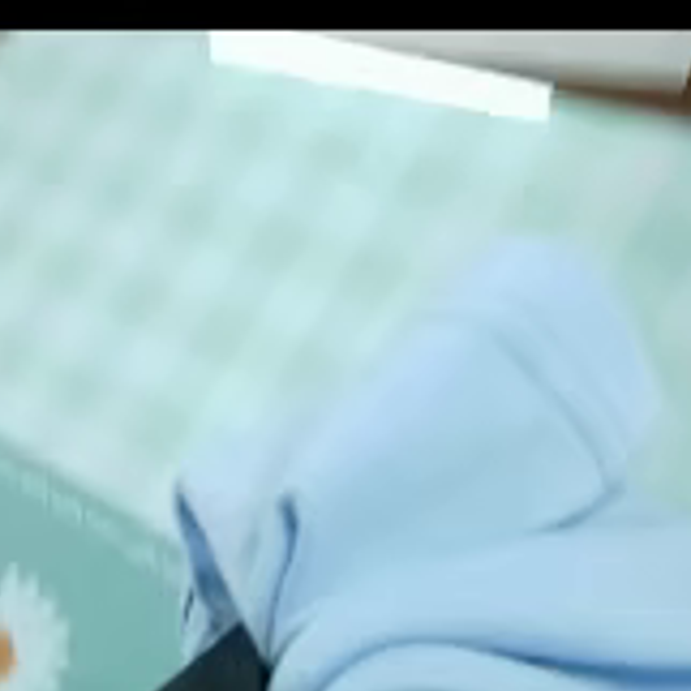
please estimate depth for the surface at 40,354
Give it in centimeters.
70.6 cm.

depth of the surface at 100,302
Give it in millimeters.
709 mm.

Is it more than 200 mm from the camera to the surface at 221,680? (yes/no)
No.

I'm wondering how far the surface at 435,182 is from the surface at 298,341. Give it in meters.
0.137 m.

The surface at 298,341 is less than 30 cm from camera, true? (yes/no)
No.

